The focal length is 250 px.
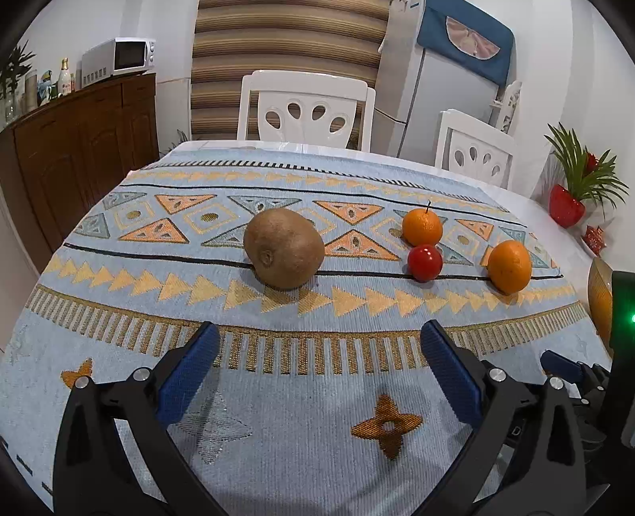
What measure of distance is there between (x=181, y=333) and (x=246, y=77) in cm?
64.3

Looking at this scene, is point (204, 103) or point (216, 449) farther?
point (204, 103)

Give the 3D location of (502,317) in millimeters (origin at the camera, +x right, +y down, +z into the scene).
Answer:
(185, 60, 191)

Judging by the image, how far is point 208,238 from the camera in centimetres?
21.3

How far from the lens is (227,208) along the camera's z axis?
251 millimetres

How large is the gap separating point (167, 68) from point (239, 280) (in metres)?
1.91

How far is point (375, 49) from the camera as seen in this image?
3.909 ft

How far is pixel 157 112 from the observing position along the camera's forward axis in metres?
1.30

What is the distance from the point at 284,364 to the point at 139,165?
1.67 metres

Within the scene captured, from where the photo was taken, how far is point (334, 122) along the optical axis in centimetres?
62.9

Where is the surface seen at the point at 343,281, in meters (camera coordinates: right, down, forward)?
(0.021, 0.019, 0.202)

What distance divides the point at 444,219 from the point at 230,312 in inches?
11.47

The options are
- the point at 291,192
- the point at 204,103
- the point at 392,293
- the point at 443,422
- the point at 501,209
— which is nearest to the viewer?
the point at 443,422

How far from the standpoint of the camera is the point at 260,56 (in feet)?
3.93

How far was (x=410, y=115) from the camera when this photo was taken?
960 millimetres

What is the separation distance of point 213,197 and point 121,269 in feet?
0.45

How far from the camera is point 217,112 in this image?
1434 millimetres

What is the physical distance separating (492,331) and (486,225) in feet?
0.68

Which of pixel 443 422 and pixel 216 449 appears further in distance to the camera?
pixel 443 422

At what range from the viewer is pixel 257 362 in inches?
5.47

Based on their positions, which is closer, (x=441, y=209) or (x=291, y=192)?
(x=291, y=192)

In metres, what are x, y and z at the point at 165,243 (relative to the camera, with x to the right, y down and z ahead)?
(-0.141, -0.013, 0.198)

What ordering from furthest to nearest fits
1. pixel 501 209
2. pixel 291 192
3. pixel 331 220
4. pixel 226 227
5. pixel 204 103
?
pixel 204 103
pixel 501 209
pixel 291 192
pixel 331 220
pixel 226 227
